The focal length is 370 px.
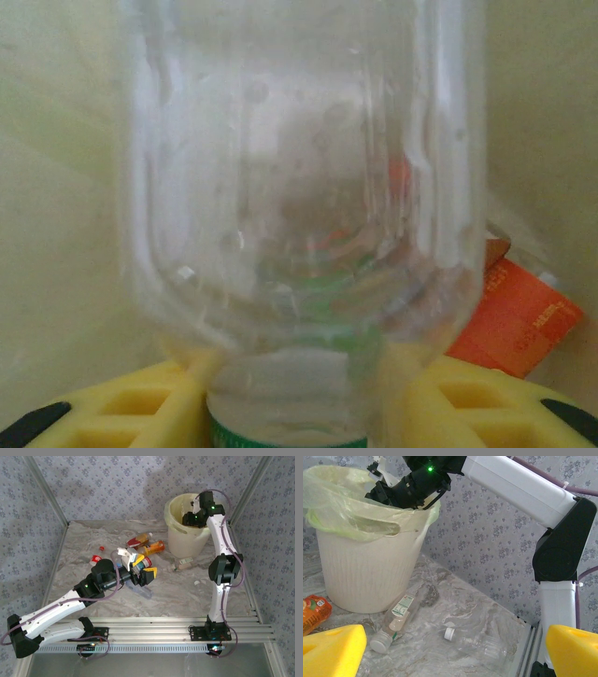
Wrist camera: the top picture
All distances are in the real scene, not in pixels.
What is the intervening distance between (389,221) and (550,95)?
97mm

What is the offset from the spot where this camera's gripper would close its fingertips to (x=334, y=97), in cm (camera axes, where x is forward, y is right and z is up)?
(1.8, 0.9, 7.4)

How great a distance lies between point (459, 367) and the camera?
7.5cm

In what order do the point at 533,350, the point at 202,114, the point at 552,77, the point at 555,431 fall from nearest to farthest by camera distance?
the point at 555,431 → the point at 202,114 → the point at 552,77 → the point at 533,350

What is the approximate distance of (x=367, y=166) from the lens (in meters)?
0.112

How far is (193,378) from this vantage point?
7.3 centimetres

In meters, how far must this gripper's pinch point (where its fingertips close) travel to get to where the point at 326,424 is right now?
0.047

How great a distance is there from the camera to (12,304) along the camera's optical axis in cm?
11.8

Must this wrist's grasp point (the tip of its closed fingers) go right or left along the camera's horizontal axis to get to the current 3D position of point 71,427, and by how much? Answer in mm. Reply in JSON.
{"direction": "left", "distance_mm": 37}

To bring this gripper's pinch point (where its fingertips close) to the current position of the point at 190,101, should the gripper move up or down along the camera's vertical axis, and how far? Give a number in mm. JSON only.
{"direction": "up", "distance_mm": 72}

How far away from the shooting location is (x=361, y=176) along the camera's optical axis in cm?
11.1

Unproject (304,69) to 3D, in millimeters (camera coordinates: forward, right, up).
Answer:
(110, 1, 47)

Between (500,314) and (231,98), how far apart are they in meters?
0.194

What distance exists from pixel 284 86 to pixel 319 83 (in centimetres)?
1.1

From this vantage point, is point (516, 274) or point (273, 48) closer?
point (273, 48)

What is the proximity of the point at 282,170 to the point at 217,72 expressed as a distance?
3.5 centimetres

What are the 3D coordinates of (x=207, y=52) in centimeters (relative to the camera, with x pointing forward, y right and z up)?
(10.7, -2.7, 5.1)

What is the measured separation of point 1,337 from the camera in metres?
0.117

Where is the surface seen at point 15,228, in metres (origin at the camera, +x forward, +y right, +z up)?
(0.116, -0.091, -0.001)

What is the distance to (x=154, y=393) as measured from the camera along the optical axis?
2.77 inches

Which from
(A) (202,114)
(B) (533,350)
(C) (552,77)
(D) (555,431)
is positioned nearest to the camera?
(D) (555,431)

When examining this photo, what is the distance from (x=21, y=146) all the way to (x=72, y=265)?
46 mm

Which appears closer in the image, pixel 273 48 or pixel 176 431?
pixel 176 431

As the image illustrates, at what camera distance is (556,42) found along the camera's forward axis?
4.94 inches

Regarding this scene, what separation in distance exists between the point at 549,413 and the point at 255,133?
9.3cm

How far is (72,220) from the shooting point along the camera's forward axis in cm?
13.3

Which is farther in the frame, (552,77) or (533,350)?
(533,350)
